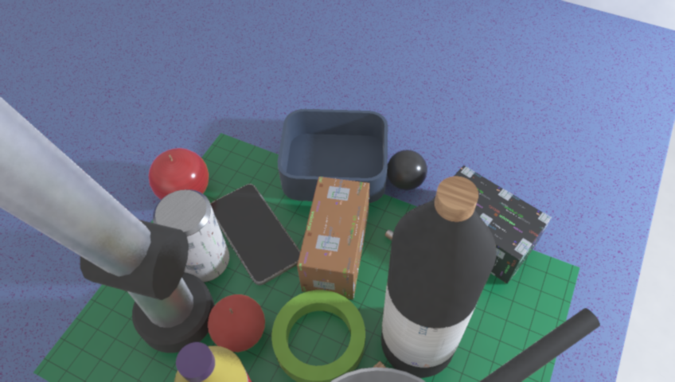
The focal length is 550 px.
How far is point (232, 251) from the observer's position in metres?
0.736

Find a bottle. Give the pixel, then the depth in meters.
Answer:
(435, 278), 0.440 meters

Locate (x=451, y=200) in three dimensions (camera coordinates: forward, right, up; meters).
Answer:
(0.401, 0.083, -0.007)

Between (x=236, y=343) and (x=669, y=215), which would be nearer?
(x=236, y=343)

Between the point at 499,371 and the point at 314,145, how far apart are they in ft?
1.410

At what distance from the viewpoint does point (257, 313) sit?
0.633 metres

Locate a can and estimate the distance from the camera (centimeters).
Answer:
(198,230), 61.8 centimeters

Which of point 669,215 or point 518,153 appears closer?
point 518,153

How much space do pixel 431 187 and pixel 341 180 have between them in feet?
0.500

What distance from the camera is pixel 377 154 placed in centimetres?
81.9

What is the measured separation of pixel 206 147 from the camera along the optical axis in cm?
84.0

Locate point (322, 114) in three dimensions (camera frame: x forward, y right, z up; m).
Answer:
(0.808, -0.022, 0.112)

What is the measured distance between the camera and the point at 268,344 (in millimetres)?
662

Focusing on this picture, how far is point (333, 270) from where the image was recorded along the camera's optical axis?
2.085 feet

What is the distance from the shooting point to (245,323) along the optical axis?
2.032 feet

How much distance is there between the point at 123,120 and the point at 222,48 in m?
0.216

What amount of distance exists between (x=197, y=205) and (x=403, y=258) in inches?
11.12

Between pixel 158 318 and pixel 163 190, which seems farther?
pixel 163 190

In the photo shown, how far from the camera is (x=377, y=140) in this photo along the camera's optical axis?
83.5 cm
